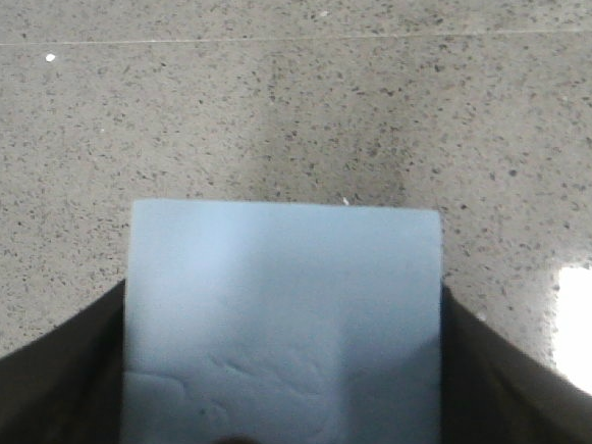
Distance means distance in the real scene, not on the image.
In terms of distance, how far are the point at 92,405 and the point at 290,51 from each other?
19.9 cm

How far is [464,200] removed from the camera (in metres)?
0.205

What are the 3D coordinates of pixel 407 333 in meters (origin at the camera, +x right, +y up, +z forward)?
(0.021, -0.021, 0.095)

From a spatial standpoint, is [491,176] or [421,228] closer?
[421,228]

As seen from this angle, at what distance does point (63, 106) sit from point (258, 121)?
4.81 inches

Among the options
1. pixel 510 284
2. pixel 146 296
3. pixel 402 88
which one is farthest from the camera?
pixel 402 88

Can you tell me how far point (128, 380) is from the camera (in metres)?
0.095

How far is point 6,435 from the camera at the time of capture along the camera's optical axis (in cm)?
6.1

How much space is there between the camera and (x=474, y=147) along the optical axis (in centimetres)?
20.8

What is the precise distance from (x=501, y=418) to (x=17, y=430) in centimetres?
6.7

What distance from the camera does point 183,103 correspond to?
0.258 m

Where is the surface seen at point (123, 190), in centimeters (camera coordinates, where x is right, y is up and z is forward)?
(-8.9, 1.6, 25.9)

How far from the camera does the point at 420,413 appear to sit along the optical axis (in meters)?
0.094

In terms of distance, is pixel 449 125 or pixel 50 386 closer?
pixel 50 386

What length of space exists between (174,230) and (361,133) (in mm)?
144

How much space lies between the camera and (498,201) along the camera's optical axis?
0.661ft

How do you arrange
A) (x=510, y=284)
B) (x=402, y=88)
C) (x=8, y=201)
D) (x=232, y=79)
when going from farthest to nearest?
(x=8, y=201), (x=232, y=79), (x=402, y=88), (x=510, y=284)

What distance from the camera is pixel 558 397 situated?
0.237ft

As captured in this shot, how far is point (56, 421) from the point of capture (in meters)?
0.072

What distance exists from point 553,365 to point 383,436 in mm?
122

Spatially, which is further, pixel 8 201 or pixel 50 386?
pixel 8 201

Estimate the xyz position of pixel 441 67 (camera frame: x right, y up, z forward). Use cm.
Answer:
(6.4, 6.8, 21.8)

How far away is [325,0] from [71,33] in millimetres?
155
